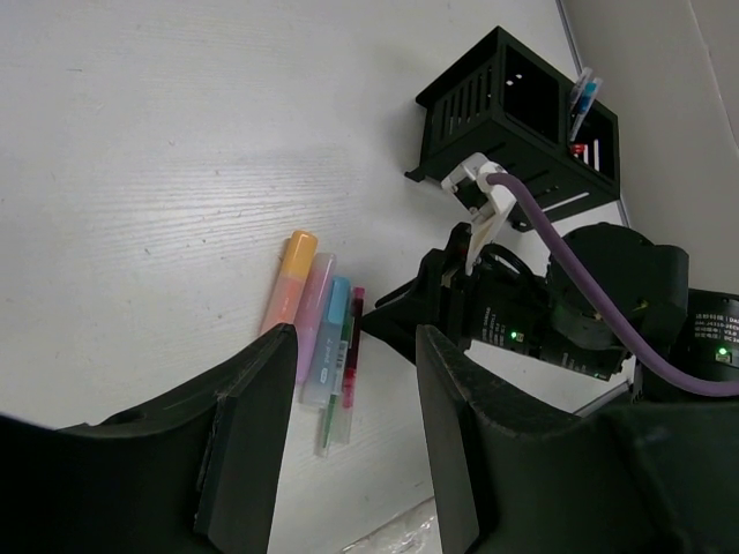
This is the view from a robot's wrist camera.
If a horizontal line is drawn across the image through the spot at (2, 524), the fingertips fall above it.
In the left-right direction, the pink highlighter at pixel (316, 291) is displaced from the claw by 4.2 cm left.
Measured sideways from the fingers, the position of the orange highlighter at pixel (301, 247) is 5.4 cm left.
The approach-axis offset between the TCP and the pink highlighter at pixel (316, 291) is 16.0 cm.
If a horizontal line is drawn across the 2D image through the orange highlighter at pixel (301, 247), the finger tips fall below it.
